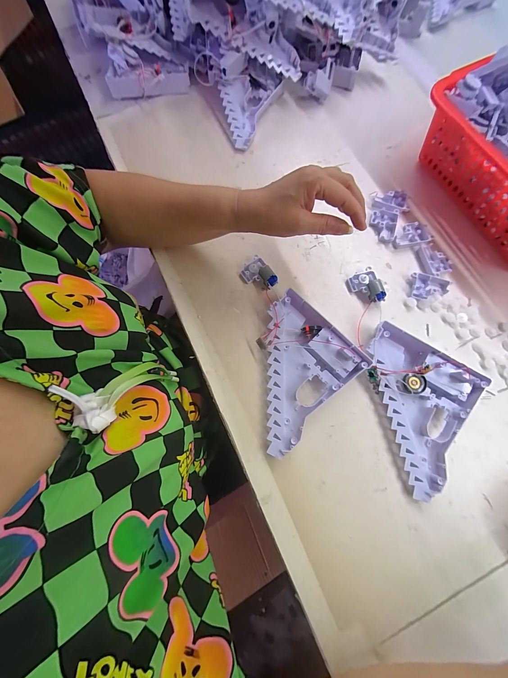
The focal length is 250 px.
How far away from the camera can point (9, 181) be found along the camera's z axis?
0.711 feet

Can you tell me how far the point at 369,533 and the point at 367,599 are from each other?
6.1cm

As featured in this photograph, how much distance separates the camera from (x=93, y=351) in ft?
0.729

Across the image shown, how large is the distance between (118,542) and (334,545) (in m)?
0.222

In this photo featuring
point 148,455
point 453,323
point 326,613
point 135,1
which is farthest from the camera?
point 135,1

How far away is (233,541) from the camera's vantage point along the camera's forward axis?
0.666m

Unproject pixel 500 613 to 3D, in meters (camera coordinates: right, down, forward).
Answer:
(0.249, 0.278, 0.253)

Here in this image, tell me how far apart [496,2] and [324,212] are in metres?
0.708

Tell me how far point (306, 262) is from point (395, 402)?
218 mm

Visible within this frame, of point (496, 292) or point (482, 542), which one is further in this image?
point (496, 292)

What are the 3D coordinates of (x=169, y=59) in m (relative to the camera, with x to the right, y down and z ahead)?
(-0.146, -0.483, 0.432)

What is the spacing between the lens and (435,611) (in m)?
0.257

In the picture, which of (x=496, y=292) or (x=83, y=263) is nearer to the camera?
(x=83, y=263)

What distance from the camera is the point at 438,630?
251 mm

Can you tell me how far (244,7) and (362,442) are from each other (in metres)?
0.626

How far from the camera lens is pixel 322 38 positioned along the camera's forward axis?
401mm

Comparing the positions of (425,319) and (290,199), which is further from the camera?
(425,319)

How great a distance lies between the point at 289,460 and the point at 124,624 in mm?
187

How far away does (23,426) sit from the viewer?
172mm

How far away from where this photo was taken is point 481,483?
290 millimetres

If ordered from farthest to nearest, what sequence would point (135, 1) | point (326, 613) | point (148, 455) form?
point (135, 1), point (326, 613), point (148, 455)

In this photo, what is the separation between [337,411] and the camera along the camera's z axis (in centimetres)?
30.9

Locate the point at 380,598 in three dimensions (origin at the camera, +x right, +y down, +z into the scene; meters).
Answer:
(0.133, 0.273, 0.263)
